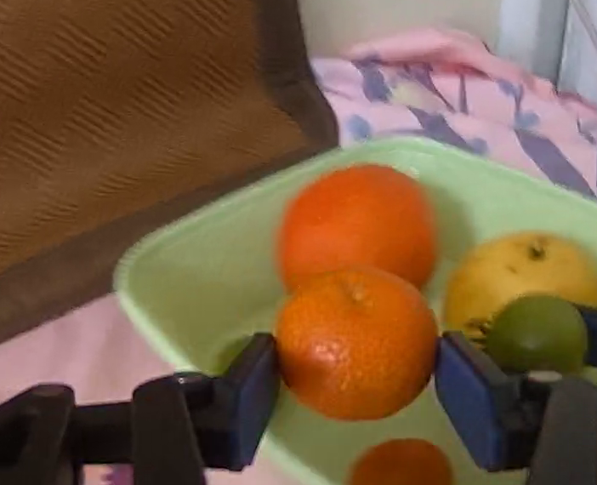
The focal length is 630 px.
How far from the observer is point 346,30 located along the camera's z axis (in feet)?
1.495

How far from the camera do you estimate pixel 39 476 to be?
75 mm

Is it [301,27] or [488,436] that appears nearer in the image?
[488,436]

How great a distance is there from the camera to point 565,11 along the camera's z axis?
1.723ft

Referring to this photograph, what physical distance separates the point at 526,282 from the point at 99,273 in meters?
0.205

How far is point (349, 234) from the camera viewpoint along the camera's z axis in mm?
237

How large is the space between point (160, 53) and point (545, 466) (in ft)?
1.088

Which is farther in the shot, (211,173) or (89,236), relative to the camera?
(211,173)

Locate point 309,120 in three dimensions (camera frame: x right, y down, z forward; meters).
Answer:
(0.007, -0.080, 0.411)

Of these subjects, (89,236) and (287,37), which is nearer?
(89,236)

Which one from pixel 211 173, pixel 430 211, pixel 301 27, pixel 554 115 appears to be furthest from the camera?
pixel 554 115

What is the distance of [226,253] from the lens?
0.877 ft

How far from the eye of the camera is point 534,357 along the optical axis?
0.155m

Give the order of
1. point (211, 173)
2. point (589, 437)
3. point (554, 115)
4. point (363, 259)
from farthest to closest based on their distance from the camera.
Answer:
point (554, 115) > point (211, 173) > point (363, 259) > point (589, 437)

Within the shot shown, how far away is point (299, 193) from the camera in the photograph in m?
0.257

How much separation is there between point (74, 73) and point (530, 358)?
28.2 centimetres

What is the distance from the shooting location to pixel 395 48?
45.7cm

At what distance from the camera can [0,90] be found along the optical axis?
12.16 inches

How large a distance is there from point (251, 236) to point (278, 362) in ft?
0.419

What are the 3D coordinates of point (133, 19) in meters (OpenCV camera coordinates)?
(-0.095, -0.122, 0.332)

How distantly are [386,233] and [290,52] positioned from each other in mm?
212

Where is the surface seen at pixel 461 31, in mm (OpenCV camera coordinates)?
(136, -177, 502)

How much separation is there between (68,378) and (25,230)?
0.112m
